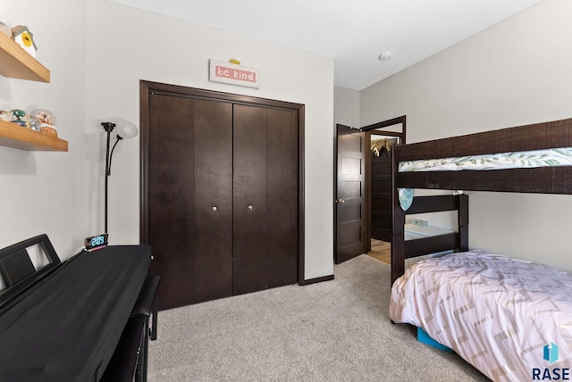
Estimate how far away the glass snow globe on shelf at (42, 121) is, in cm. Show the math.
Edges: (44, 109), (44, 133)
Actual size ~ 12.4 cm
Apparent size = 133 - 109 = 24 px
Focal length ~ 230 px
Distance from the camera = focal length * actual size / apparent size = 230 * 12.4 / 24 = 118.8 cm
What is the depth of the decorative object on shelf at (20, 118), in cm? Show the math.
Edges: (10, 118), (28, 118)
Actual size ~ 7.7 cm
Apparent size = 28 - 10 = 18 px
Distance from the camera = focal length * actual size / apparent size = 230 * 7.7 / 18 = 98.4 cm
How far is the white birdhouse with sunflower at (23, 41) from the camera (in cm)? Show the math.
Edges: (12, 27), (37, 50)
Actual size ~ 14.3 cm
Apparent size = sqrt((37 - 12)**2 + (50 - 27)**2) = 34 px
Distance from the camera = focal length * actual size / apparent size = 230 * 14.3 / 34 = 96.7 cm
